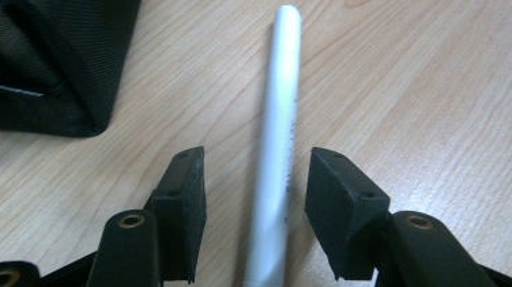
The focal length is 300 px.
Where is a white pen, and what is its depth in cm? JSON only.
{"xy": [263, 286], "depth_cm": 9.2}
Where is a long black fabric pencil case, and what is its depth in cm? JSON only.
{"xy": [34, 51], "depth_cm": 7.7}
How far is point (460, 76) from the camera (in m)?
0.13
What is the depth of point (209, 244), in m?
0.10
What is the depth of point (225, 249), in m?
0.10
